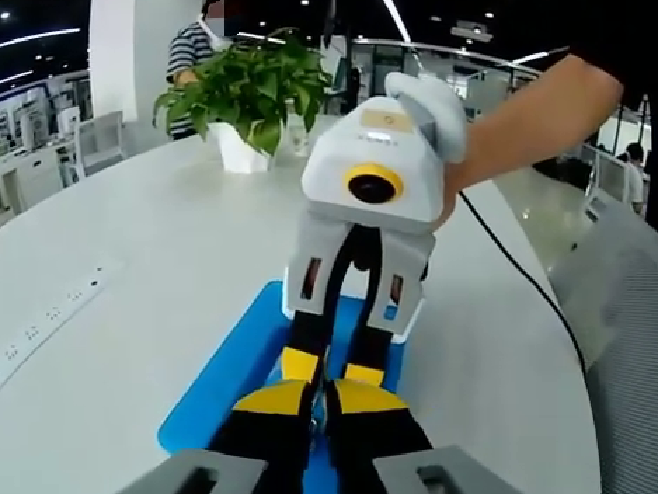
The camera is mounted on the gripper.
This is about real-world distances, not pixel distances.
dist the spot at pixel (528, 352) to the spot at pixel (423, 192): 23.6cm
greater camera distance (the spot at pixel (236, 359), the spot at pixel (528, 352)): the spot at pixel (528, 352)
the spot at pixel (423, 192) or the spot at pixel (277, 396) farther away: the spot at pixel (423, 192)
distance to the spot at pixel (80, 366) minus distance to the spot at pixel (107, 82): -196.2cm
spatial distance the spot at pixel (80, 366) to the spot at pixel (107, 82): 347.1cm
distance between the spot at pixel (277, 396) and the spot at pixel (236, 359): 12.1cm
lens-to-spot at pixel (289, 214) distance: 48.5cm
